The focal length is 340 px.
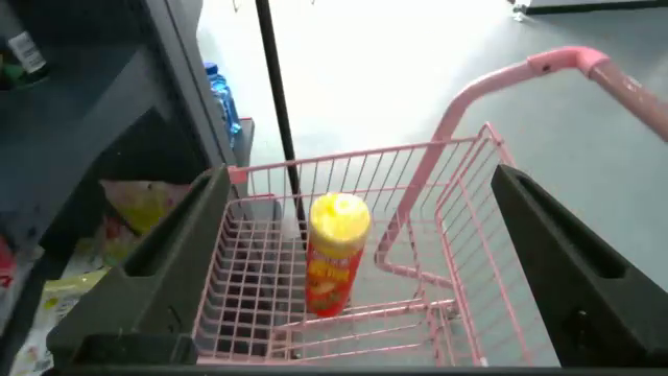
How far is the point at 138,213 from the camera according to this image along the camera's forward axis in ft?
1.944

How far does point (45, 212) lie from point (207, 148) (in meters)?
0.325

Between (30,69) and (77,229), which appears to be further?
(77,229)

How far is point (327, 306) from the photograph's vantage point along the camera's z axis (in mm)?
493

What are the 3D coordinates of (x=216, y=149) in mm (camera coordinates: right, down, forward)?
(-211, -68, 619)

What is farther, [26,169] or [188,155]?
[188,155]

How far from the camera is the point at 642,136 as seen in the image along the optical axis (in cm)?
181.1

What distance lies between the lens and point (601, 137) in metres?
1.813

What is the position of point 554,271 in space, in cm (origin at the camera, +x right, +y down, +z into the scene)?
(5.6, 2.1, 8.5)

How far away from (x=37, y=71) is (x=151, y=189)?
0.247m

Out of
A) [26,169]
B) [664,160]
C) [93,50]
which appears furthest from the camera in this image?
[664,160]

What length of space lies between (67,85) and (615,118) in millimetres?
2488

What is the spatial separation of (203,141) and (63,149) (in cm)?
28.4

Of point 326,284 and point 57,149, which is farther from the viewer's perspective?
point 326,284

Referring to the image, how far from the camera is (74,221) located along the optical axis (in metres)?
0.678

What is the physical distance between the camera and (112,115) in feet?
1.158

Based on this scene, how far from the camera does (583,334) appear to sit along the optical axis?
7.4cm

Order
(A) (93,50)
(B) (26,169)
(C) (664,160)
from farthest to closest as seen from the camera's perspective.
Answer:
(C) (664,160), (A) (93,50), (B) (26,169)

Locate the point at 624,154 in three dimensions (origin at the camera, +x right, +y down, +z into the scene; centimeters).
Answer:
(148.7, -16.9, 171.4)

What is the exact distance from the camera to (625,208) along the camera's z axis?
146.8 cm

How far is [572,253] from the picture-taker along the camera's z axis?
0.081 metres

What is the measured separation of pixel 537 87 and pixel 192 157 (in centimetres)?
232.0
